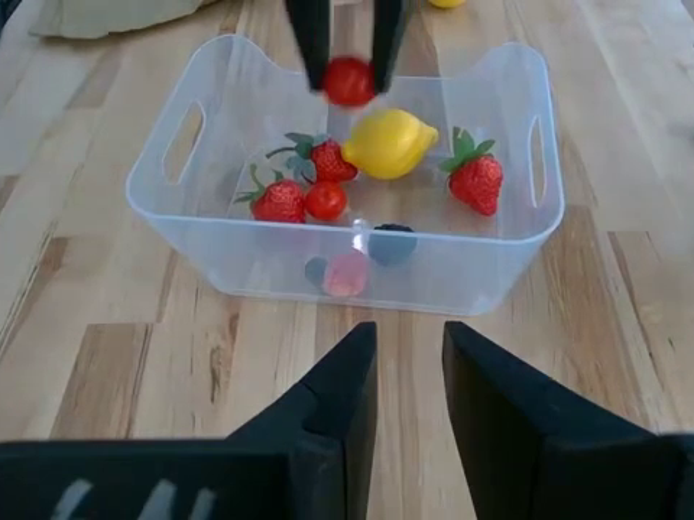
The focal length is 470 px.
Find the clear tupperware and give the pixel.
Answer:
(190, 217)

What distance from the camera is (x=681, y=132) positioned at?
32.4 cm

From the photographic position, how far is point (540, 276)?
0.269m

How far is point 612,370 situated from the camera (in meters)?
0.237

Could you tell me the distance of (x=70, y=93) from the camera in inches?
15.43

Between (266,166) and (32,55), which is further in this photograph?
(32,55)

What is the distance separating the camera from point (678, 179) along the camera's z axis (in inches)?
11.82

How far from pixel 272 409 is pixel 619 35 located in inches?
17.98

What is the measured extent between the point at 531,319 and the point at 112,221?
0.269 metres

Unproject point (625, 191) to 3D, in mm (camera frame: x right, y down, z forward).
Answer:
(182, -45, 298)

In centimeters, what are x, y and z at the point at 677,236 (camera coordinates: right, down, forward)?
(20.3, -1.5, 27.7)

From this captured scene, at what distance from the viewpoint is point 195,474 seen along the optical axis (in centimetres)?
3.7

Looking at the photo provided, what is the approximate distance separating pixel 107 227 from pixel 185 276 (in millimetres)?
71

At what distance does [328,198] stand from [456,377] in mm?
208

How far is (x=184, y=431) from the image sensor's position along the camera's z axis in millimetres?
238

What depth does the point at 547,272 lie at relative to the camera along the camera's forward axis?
0.888ft

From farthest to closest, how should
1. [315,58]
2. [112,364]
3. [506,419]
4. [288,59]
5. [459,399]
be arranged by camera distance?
1. [288,59]
2. [112,364]
3. [315,58]
4. [459,399]
5. [506,419]

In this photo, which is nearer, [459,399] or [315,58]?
[459,399]
